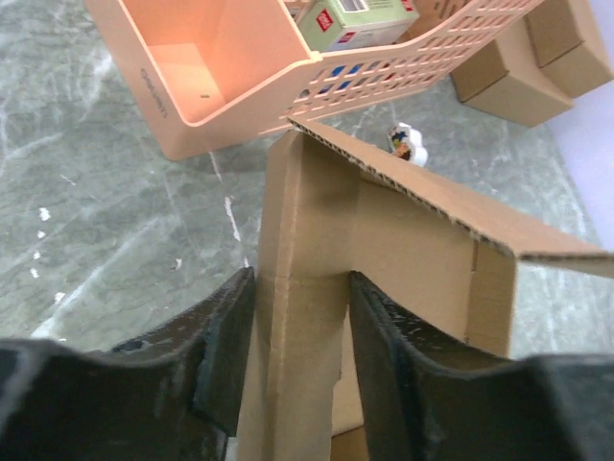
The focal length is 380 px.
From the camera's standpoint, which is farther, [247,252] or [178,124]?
[247,252]

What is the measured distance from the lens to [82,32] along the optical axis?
9.05 inches

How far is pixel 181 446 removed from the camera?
0.070 metres

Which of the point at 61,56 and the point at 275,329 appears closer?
the point at 275,329

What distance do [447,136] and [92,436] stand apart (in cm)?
44.6

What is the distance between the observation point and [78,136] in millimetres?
210

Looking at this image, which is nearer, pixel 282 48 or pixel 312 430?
pixel 312 430

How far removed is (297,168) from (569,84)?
545 mm

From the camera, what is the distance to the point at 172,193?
230 mm

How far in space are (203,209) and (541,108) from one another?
0.496 meters

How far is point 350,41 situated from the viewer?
1.012 ft

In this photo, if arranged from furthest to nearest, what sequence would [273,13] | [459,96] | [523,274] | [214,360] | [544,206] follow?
[544,206] > [459,96] > [523,274] > [273,13] > [214,360]

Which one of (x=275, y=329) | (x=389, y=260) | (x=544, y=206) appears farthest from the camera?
(x=544, y=206)

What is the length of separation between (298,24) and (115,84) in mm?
157

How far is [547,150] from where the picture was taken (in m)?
0.580

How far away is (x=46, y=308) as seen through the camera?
179 mm

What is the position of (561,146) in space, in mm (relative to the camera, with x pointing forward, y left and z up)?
(643, -443, 150)

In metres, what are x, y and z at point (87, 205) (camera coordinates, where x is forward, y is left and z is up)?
(0.202, 0.118, 0.015)

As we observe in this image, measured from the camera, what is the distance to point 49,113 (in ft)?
0.674

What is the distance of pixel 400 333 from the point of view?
0.087m

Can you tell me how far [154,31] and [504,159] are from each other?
436mm

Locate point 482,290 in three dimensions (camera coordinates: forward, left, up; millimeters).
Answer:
(237, -112, -36)
